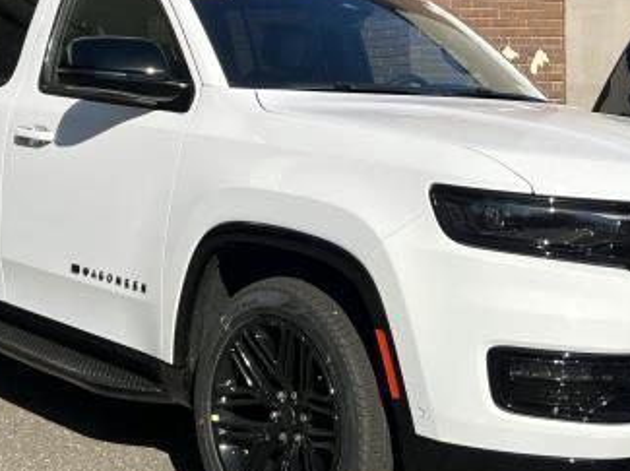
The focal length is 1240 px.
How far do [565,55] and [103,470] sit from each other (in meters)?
7.33

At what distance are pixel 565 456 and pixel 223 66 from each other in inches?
68.8

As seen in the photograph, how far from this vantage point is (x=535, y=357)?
10.6 ft

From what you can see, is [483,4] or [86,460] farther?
[483,4]

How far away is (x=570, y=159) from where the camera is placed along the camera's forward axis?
3338 millimetres

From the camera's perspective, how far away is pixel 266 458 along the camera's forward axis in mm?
3886

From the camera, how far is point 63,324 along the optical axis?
15.2ft

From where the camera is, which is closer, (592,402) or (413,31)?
(592,402)

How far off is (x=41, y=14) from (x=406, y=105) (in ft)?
5.54

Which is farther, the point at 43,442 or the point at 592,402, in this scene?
the point at 43,442

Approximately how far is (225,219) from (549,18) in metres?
7.49

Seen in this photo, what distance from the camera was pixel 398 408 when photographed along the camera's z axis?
11.2 feet

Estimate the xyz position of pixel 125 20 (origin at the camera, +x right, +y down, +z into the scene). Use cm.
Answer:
(-72, -82, 469)

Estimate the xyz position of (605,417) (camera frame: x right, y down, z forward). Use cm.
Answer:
(76, 48, 327)

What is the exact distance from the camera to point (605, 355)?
3230mm

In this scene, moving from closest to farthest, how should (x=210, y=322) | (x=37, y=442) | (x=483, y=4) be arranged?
(x=210, y=322) < (x=37, y=442) < (x=483, y=4)

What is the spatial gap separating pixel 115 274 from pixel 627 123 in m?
1.86

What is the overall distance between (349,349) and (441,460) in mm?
410

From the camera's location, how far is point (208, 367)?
157 inches

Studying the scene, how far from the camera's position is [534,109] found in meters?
4.44

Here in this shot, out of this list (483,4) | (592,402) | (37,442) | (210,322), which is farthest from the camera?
(483,4)

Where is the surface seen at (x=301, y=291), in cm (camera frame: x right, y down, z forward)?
(-4, 17, 371)

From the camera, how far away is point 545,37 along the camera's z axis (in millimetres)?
10731
